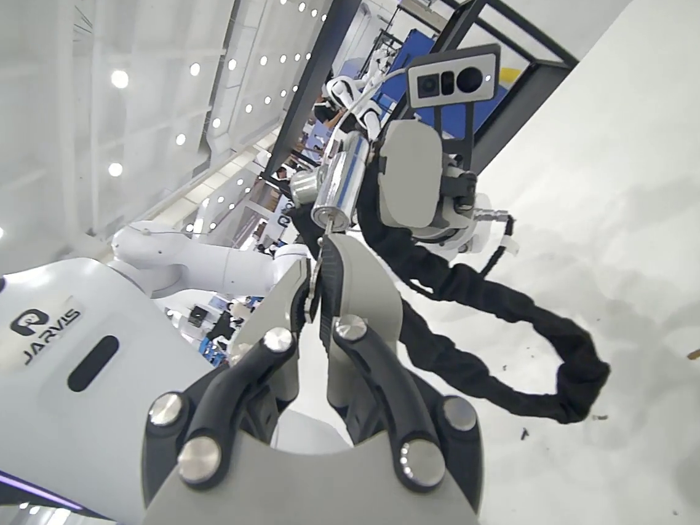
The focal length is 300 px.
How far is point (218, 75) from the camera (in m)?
5.108
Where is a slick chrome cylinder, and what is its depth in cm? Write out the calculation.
Location: (334, 206)
Opposite edges: (325, 175), (359, 187)
Apparent size = √((359 − 325)² + (187 − 175)²) = 36 px
Real size ≈ 1.6 cm
Distance from the camera = focal length × real size ÷ apparent size = 300 × 1.6 ÷ 36 = 13.3 cm
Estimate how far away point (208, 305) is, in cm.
465.2
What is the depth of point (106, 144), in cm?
350.2
